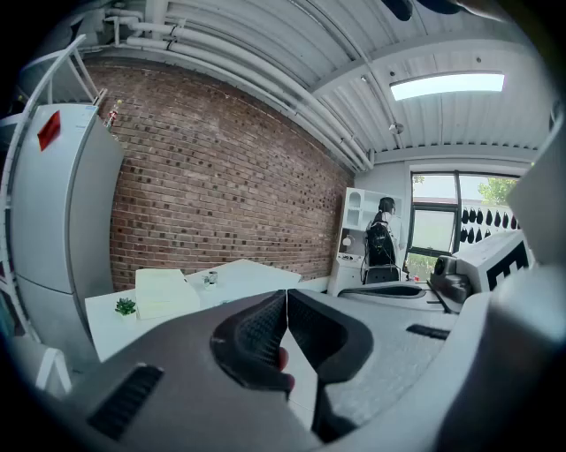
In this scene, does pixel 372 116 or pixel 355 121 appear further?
pixel 355 121

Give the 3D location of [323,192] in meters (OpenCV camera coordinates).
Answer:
(0.642, -0.535, 2.118)

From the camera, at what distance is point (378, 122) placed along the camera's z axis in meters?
1.62

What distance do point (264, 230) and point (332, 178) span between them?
64.41 inches

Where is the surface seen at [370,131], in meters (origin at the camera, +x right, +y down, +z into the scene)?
(1.566, -1.675, 1.881)

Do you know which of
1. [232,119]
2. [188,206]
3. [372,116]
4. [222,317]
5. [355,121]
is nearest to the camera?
[222,317]

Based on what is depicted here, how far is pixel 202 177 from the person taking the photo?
40.98 inches

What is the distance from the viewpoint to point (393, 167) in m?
2.19

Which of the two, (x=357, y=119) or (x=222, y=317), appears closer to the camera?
(x=222, y=317)

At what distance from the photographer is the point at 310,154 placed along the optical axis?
1.88 meters

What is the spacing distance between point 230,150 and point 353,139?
194.2 cm

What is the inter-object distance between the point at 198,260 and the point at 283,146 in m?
1.61

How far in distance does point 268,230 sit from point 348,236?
144.5cm

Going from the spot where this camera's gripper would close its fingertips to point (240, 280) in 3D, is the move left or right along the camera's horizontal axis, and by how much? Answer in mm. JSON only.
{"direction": "left", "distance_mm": 298}

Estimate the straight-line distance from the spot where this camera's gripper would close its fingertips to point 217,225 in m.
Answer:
1.23

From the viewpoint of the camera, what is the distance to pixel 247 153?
1.28 m

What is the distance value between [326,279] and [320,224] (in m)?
1.12

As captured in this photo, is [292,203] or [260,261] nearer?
[260,261]

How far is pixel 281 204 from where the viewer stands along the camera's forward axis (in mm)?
1606

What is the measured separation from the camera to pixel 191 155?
960 mm

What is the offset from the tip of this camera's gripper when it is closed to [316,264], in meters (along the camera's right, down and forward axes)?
(0.525, 0.613, 2.035)

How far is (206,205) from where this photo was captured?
3.579 ft

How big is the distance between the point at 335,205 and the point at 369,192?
0.64m

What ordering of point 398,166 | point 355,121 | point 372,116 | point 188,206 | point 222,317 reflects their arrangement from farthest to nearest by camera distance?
point 398,166
point 355,121
point 372,116
point 188,206
point 222,317

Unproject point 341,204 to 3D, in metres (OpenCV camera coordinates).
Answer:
(1.142, -0.400, 2.517)

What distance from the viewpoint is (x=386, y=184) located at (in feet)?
7.63

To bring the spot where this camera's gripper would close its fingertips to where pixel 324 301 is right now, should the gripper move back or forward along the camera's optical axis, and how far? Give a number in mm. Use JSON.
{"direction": "back", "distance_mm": 22}
